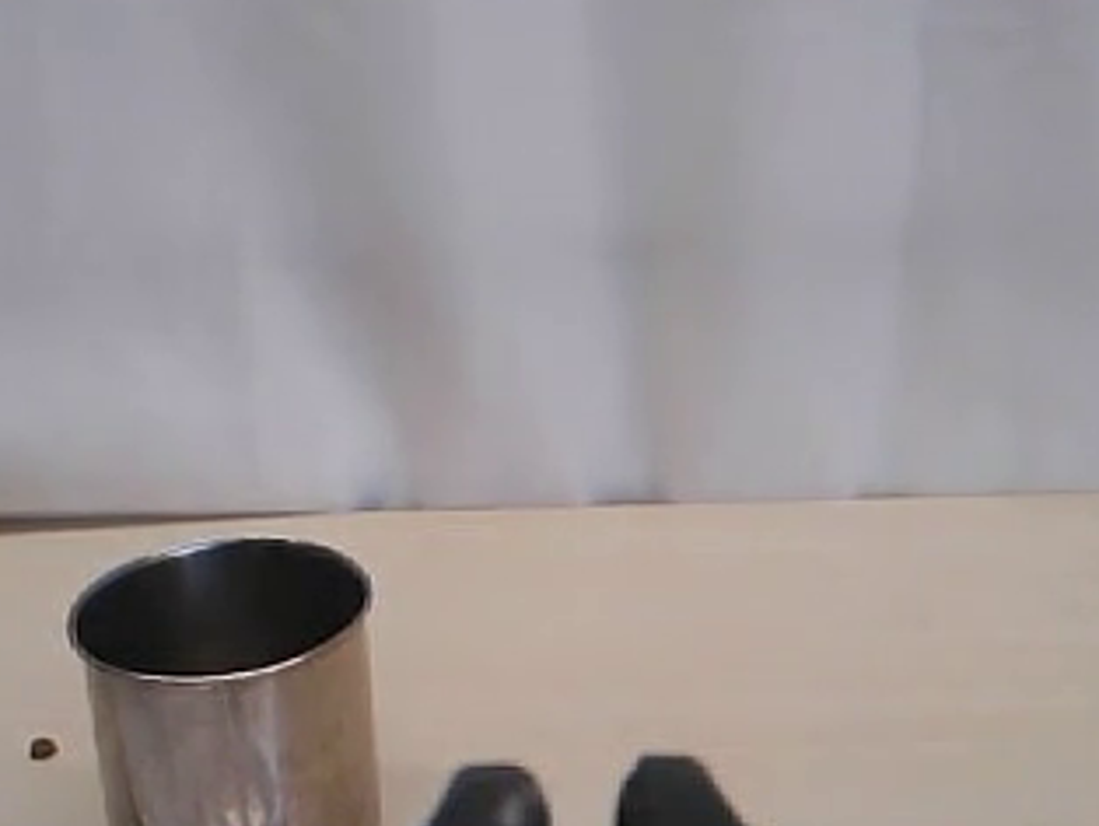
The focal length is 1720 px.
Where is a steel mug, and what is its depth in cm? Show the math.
Position in the image: (257, 687)
Edge pixels: (96, 732), (373, 720)
Span in the image = sqrt((373 - 96)^2 + (732 - 720)^2) = 277 px
Physical span ≈ 7.6 cm
Depth = focal length * physical span / span in the image = 1720 * 7.6 / 277 = 47.2 cm
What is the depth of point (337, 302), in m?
0.695
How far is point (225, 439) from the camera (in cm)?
72.1
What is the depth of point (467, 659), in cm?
61.0
